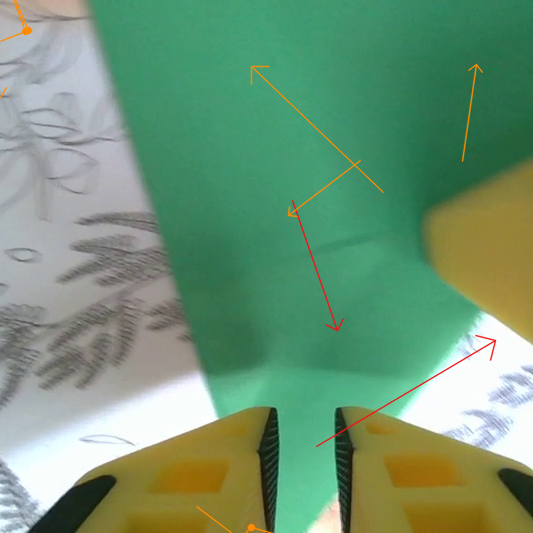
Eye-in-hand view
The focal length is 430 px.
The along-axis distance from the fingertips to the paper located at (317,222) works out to 34 mm.
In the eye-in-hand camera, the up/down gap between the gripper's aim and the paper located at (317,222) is 34 mm up.
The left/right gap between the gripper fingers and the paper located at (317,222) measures 3 mm right.
